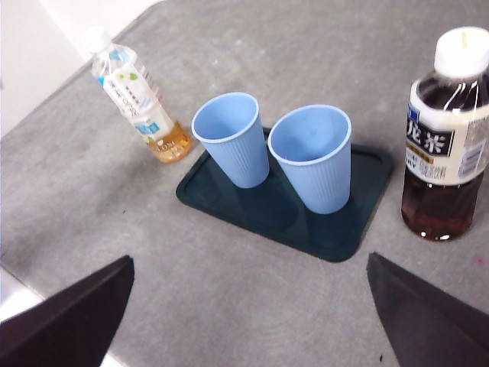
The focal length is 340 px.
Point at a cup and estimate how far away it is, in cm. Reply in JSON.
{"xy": [309, 144], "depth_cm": 39.9}
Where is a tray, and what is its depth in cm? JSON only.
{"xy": [269, 209], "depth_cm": 43.4}
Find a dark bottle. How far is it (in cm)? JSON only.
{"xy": [447, 129], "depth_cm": 23.5}
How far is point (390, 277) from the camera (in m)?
0.103
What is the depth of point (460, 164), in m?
0.257
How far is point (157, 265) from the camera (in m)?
0.439
